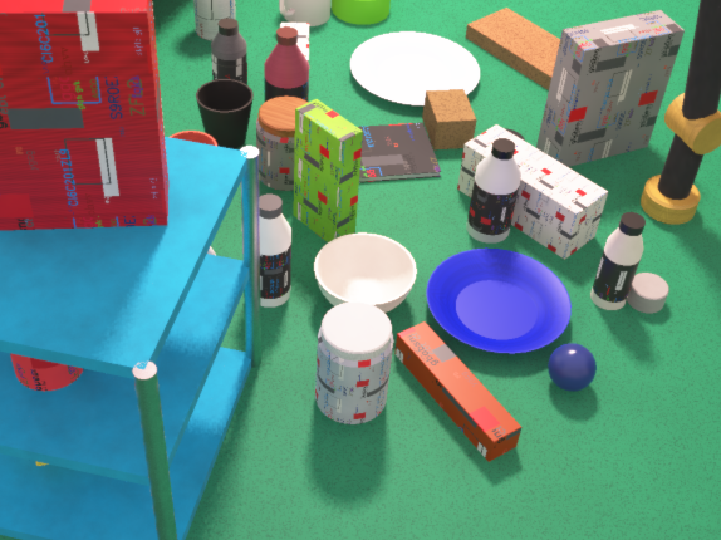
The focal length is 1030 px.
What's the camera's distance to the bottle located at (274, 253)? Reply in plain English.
Somewhere near 4.1ft.
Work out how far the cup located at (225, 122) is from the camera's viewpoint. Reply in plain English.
It's roughly 4.9ft from the lens.
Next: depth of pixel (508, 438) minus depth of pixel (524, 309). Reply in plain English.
Just about -0.6ft.
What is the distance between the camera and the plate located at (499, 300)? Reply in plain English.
The plate located at (499, 300) sits about 4.4ft away.
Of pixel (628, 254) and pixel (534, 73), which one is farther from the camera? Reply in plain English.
I'd go with pixel (534, 73).
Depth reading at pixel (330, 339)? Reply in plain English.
3.6ft from the camera.
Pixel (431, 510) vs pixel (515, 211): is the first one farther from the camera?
No.
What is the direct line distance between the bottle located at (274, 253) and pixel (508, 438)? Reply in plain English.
Best guess: 1.2ft.
